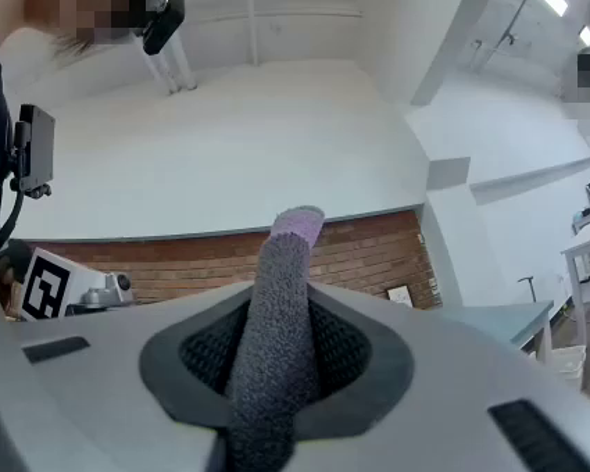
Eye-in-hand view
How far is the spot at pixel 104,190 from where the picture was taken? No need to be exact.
Approximately 120 cm

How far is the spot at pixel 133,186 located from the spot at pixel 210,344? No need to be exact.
Approximately 163 cm

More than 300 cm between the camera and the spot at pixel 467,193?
No

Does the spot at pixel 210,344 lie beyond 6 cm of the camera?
Yes

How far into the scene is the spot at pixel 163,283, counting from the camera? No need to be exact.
Approximately 124 cm

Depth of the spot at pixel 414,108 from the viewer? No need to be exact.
Approximately 128 cm

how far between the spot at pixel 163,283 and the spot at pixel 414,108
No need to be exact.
Approximately 216 cm

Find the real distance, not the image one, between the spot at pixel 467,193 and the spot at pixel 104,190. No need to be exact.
Approximately 267 cm

